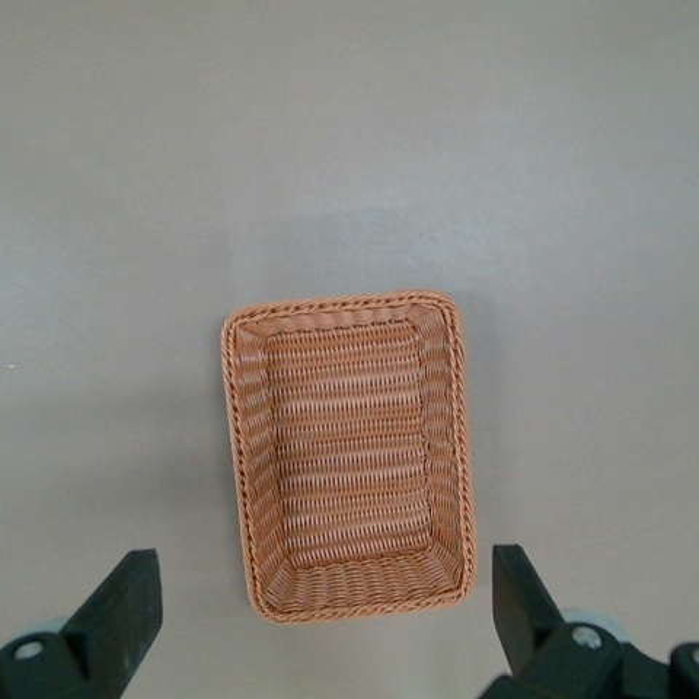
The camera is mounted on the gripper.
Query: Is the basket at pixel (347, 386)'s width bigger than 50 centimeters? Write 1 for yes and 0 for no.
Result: 0
